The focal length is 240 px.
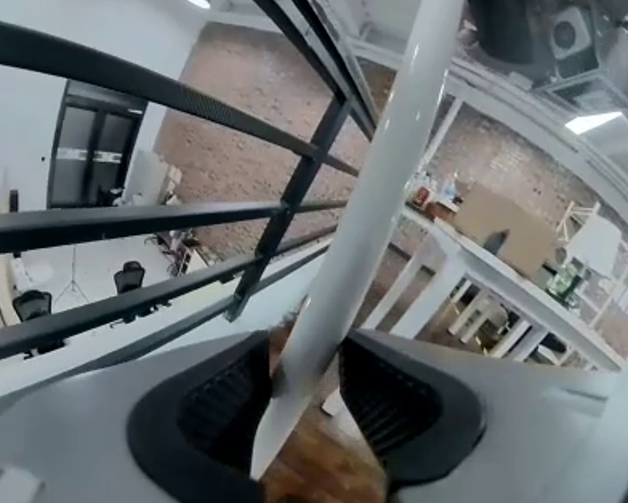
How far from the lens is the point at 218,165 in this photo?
4.58m

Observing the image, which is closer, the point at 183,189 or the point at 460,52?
the point at 460,52

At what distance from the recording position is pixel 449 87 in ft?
8.96

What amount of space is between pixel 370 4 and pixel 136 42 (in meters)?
4.66

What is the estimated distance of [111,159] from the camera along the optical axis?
176.89 inches

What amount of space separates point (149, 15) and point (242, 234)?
5.14 metres

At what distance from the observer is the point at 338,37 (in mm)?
332

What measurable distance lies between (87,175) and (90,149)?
0.64 m

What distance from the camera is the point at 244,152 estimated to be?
14.091 feet

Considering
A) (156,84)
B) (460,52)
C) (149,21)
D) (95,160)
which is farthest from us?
(95,160)

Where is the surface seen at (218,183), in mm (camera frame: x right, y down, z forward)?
(-1992, -1397, 4657)

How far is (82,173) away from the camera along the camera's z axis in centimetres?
400.9

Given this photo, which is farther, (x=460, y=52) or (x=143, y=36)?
(x=143, y=36)

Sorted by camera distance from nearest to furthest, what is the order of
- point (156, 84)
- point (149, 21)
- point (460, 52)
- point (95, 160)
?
point (156, 84) → point (460, 52) → point (149, 21) → point (95, 160)

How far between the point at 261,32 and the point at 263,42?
0.896 ft

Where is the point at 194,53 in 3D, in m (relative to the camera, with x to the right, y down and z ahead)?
(-2.896, -4.757, 4.275)

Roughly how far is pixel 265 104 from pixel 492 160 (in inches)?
154.91

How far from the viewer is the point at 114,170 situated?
473.9 cm

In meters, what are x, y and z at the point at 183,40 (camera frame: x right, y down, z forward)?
(-3.059, -4.881, 3.901)

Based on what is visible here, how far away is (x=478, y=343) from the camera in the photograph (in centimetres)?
216.3

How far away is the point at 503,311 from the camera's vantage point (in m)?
2.41

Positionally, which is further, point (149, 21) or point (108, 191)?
point (108, 191)

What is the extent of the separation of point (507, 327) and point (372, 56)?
13.873 ft
